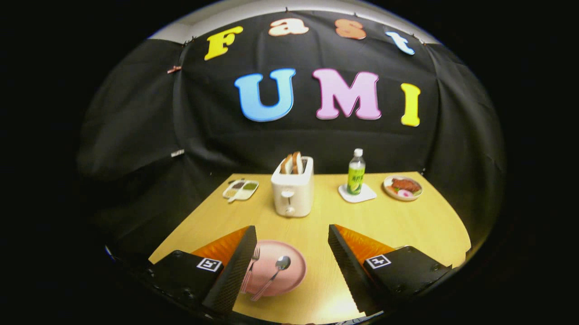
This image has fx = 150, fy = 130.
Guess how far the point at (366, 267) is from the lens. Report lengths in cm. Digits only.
6.2
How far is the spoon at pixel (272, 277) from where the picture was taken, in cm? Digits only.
26.3
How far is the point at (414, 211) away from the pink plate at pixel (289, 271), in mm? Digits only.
502
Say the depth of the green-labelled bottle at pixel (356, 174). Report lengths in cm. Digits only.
52.0
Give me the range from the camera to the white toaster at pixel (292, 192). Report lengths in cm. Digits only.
45.1
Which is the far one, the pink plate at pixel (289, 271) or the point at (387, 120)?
point at (387, 120)
